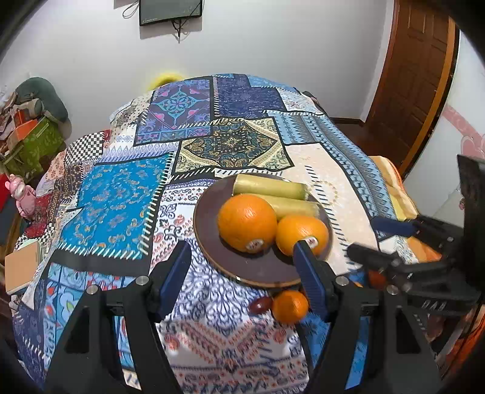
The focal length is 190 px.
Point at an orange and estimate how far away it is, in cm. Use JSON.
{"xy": [246, 219], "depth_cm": 18.7}
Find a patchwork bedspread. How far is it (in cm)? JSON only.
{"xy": [117, 200], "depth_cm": 26.9}
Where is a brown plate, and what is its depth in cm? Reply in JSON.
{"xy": [268, 268], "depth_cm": 20.5}
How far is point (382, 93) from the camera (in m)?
1.381
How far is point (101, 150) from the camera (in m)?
0.609
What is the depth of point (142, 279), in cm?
7.0
